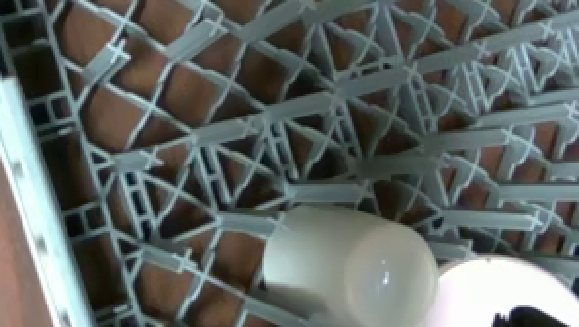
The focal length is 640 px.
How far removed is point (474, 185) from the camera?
1.613ft

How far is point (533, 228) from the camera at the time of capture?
0.49m

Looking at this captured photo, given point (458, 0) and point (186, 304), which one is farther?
point (458, 0)

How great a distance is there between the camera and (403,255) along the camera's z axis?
346 mm

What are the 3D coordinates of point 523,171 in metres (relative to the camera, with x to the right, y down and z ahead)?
(0.176, 0.005, 0.520)

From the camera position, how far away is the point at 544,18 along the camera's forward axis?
534mm

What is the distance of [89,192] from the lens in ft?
1.20

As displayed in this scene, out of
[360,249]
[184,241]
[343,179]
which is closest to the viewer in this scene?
[360,249]

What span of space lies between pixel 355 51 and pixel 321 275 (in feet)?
0.56

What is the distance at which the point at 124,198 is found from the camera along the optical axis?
1.225 ft

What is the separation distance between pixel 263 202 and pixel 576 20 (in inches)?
11.81

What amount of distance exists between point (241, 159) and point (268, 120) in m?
0.03

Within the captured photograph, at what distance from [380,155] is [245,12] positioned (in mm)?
136

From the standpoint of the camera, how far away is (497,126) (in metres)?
0.50

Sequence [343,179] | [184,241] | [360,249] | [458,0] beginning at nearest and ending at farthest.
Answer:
[360,249] → [184,241] → [343,179] → [458,0]

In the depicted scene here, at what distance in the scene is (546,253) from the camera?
1.712ft

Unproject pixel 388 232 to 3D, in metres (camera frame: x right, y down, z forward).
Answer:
(0.050, 0.035, 0.347)

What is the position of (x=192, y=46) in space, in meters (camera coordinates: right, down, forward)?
(-0.060, -0.072, 0.383)

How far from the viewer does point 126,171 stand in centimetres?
37.1

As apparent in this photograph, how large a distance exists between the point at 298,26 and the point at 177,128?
110mm

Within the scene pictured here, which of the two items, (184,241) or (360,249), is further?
(184,241)

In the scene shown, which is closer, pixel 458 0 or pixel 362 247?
pixel 362 247

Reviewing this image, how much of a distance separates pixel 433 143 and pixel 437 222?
0.184 feet
